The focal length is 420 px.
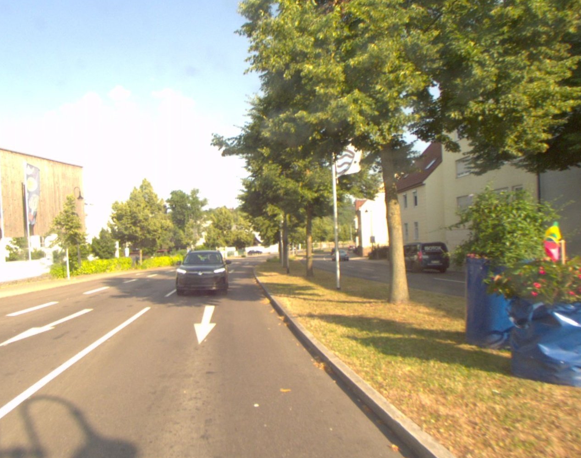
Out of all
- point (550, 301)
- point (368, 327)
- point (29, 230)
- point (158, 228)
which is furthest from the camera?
point (158, 228)

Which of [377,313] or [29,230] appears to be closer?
[377,313]

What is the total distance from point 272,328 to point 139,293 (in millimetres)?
9325

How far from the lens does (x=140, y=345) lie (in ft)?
23.2

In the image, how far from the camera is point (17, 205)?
24.7 meters

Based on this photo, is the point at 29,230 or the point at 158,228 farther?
the point at 158,228

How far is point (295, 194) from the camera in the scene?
19207 millimetres

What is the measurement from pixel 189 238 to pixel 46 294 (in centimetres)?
3604

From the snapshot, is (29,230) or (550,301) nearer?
(550,301)

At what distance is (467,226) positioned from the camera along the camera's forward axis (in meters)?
6.58

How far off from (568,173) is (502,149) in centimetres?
1708

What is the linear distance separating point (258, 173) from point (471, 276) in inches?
592

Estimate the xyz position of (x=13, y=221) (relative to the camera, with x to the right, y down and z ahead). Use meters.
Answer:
(-18.25, -0.60, 24.32)

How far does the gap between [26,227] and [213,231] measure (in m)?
47.9

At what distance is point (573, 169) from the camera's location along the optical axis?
2339 cm

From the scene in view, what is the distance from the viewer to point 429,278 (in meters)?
22.2

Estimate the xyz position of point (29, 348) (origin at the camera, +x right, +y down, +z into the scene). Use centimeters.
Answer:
(-478, 218, 665)

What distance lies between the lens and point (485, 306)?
5100mm

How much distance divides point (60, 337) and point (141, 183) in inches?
1344

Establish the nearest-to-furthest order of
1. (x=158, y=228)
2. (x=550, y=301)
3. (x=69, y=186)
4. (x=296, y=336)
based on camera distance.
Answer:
1. (x=550, y=301)
2. (x=296, y=336)
3. (x=69, y=186)
4. (x=158, y=228)

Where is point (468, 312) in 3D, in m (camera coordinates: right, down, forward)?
(2.22, 1.12, 6.06)

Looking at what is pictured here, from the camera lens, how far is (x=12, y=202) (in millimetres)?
24347

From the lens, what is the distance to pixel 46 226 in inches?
1072
